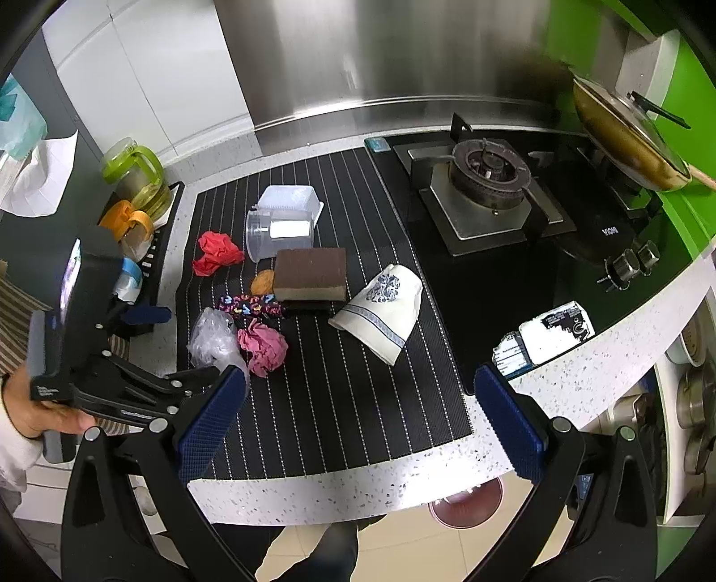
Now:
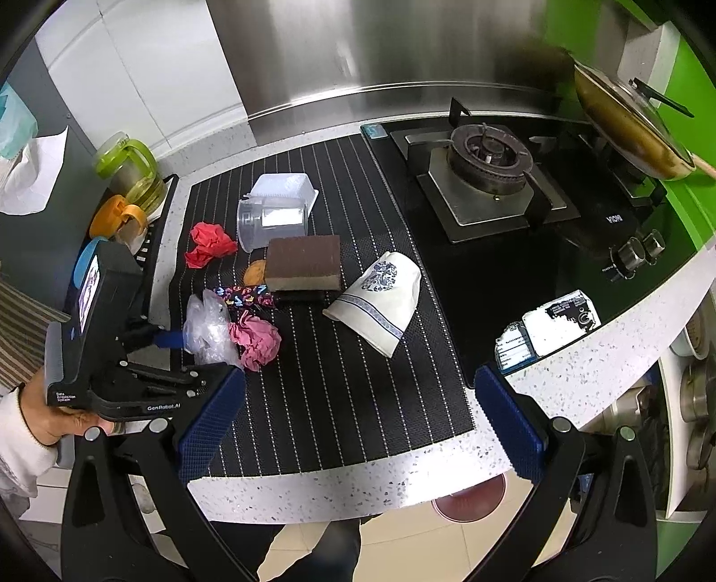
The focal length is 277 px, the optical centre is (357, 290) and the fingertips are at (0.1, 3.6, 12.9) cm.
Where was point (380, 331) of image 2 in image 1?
[383, 340]
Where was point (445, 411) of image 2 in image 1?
[445, 417]
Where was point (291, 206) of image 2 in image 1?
[298, 218]
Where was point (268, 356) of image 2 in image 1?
[275, 363]
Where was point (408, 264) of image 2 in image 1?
[411, 277]
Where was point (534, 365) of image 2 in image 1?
[529, 373]
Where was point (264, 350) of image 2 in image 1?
[272, 356]
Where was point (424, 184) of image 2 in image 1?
[425, 198]
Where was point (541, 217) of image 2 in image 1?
[538, 231]
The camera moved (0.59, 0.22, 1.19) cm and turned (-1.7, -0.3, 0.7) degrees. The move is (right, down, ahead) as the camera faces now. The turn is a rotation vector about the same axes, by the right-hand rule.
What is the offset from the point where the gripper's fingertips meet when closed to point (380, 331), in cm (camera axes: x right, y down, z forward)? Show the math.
Same point in image 1: (383, 340)
Lens distortion: small
With the camera's turn undone = (383, 340) rotated by (1.7, 0.3, -0.7) degrees = (385, 331)
Parallax in x = 385 - 380 = 5 px, too small to triangulate
Estimated depth: about 23.1 cm
Right of the camera = (x - centre x) * depth / focal length = (380 - 357) * 23.1 / 277 = 1.9 cm
Down from the camera = (y - centre y) * depth / focal length = (331 - 290) * 23.1 / 277 = 3.4 cm
From the fingertips = (right, down, depth) - fingertips = (1.9, 3.4, 23.1) - (0.1, 3.6, 12.9) = (1.8, -0.2, 10.2) cm
Is that point where the fingertips would close? no
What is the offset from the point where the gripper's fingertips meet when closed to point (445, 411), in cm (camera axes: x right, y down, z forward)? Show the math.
Same point in image 1: (445, 417)
Lens distortion: too large to triangulate
Estimated depth: about 21.9 cm
Right of the camera: about 7.8 cm
Down from the camera: about 10.7 cm
From the fingertips = (right, down, depth) - fingertips = (7.8, 10.7, 21.9) - (0.1, 3.6, 12.9) = (7.7, 7.1, 9.0) cm
Is that point where the fingertips would close? no
